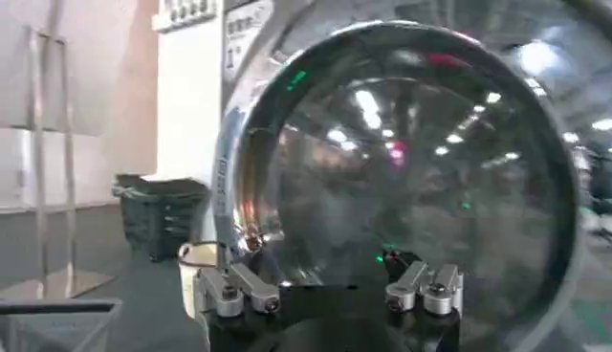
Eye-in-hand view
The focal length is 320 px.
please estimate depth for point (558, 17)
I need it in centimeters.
30.9 centimeters.
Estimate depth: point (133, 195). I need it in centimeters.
161.0 centimeters.
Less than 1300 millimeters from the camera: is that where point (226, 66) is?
Yes.
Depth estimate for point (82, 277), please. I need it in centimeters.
144.6 centimeters.
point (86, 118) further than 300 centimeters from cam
No.
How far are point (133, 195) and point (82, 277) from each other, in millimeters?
432 millimeters.
